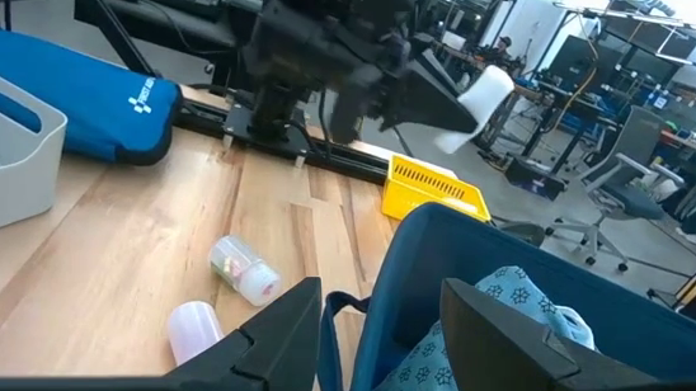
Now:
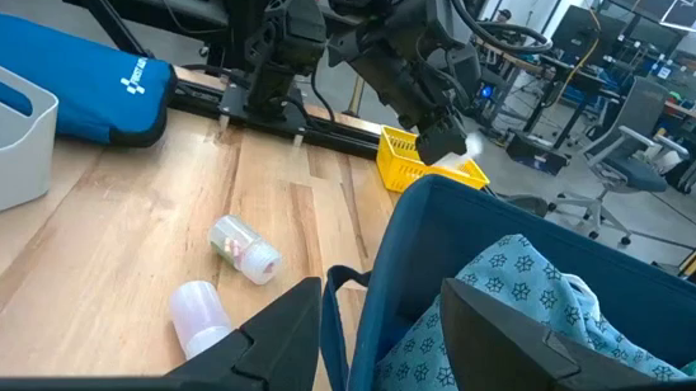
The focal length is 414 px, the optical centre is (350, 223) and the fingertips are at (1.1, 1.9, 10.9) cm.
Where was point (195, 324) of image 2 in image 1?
[192, 345]
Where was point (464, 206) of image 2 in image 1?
[462, 235]
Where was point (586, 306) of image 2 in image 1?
[580, 339]
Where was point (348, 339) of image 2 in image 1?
[345, 366]
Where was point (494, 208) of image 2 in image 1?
[491, 238]
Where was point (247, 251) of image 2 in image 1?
[246, 273]
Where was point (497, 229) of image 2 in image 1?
[493, 259]
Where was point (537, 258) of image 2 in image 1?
[533, 291]
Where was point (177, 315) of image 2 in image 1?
[174, 335]
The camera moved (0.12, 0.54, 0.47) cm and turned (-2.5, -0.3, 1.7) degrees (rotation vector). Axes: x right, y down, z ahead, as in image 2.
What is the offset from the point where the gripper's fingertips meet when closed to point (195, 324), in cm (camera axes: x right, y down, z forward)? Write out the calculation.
Same point in image 1: (192, 345)
Lens distortion: small
Without the rotation = (192, 345) rotated by (2.5, 0.3, -1.7) degrees = (200, 330)
Disparity in y = 330 − 324 = 6 px, too small to triangulate
Estimated depth ≈ 26.5 cm
Right of the camera = (x − centre x) × depth ÷ focal length = (195 − 350) × 26.5 ÷ 414 = -9.9 cm
Down from the camera = (y − centre y) × depth ÷ focal length = (324 − 223) × 26.5 ÷ 414 = 6.5 cm
From the fingertips = (right, down, depth) − fingertips = (-9.9, 6.5, 26.5) − (1.1, 1.9, 10.9) = (-11.0, 4.6, 15.6) cm
Between the fingers? no
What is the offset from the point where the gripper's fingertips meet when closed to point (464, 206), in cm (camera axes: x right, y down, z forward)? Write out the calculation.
Same point in image 1: (462, 235)
Lens distortion: small
Without the rotation = (462, 235) rotated by (2.5, 0.3, -1.7) degrees = (464, 214)
Disparity in y = 214 − 206 = 8 px, too small to triangulate
Estimated depth ≈ 32.3 cm
Right of the camera = (x − centre x) × depth ÷ focal length = (464 − 350) × 32.3 ÷ 414 = 8.9 cm
Down from the camera = (y − centre y) × depth ÷ focal length = (206 − 223) × 32.3 ÷ 414 = -1.3 cm
From the fingertips = (right, down, depth) − fingertips = (8.9, -1.3, 32.3) − (1.1, 1.9, 10.9) = (7.8, -3.2, 21.4) cm
Between the fingers? no
